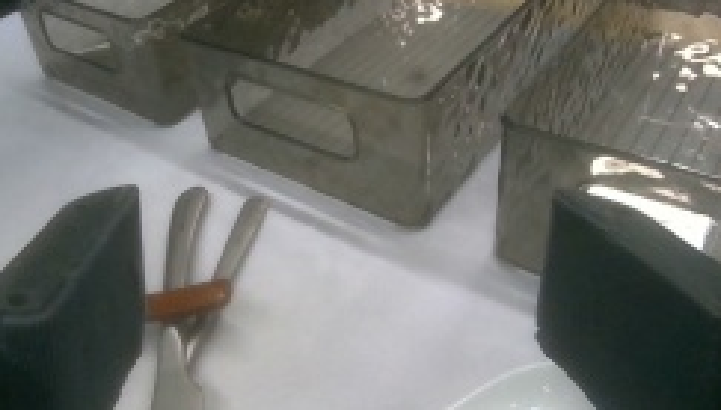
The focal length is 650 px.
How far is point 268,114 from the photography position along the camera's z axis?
35.5cm

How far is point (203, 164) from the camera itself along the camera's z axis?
37.7 cm

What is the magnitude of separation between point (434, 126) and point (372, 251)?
6.8 centimetres

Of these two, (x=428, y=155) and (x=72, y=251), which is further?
(x=428, y=155)

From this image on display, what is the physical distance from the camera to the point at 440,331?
281 mm

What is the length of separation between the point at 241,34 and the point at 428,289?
19.4cm

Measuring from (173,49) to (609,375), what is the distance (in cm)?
35.4

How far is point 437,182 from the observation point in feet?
1.05

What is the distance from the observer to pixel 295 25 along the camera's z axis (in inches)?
16.73

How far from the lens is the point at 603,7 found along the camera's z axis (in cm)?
34.0

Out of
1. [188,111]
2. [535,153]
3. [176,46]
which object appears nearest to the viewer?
[535,153]

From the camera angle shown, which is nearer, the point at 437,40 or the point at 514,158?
the point at 514,158

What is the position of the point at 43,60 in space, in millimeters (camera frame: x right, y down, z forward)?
(-239, -109, 458)

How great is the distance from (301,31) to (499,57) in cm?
15.5

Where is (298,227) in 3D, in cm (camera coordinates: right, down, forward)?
(-3.3, 1.1, 33.3)

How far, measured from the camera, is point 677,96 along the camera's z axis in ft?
1.32

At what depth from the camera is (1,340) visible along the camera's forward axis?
0.06m

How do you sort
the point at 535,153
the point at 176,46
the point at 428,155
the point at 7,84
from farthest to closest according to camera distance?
the point at 7,84, the point at 176,46, the point at 428,155, the point at 535,153

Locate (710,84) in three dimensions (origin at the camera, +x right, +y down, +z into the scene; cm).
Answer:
(20.8, -7.3, 41.0)

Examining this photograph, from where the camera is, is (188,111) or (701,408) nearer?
(701,408)

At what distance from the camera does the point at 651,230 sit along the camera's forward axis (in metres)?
0.09

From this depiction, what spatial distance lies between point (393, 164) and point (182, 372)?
0.13m
